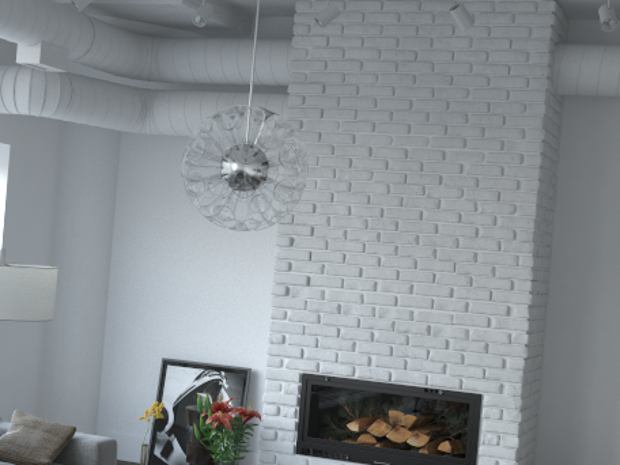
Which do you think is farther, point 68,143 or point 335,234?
point 68,143

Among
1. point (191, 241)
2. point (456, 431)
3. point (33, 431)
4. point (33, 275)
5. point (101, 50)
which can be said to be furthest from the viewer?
point (191, 241)

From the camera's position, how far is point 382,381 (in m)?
7.43

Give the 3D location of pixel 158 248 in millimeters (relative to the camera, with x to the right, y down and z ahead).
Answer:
(-1088, 113, 8681)

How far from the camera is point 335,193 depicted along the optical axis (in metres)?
7.58

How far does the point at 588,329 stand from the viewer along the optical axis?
7.56 m

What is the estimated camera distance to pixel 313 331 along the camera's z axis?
7588mm

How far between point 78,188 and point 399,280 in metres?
2.60

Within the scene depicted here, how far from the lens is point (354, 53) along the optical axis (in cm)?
757

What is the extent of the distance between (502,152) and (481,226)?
18.0 inches

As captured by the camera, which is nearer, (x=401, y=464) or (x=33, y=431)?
(x=33, y=431)

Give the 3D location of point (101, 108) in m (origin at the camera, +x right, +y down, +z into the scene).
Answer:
(-1.36, -0.81, 7.90)

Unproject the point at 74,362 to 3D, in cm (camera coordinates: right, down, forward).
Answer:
(-169, 93, 865)

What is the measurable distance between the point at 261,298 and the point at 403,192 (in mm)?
1491

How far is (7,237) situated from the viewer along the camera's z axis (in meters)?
8.16

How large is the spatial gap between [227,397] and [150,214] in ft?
4.76

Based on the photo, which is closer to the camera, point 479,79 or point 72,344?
point 479,79

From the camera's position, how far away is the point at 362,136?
754 centimetres

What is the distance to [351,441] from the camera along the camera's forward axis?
749 cm

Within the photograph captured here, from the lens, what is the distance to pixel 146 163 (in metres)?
8.75

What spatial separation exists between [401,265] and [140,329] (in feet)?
7.43

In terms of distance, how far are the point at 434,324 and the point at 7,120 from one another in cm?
315

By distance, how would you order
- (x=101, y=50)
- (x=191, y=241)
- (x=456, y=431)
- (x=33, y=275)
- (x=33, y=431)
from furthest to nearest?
(x=191, y=241) > (x=101, y=50) > (x=456, y=431) > (x=33, y=431) > (x=33, y=275)
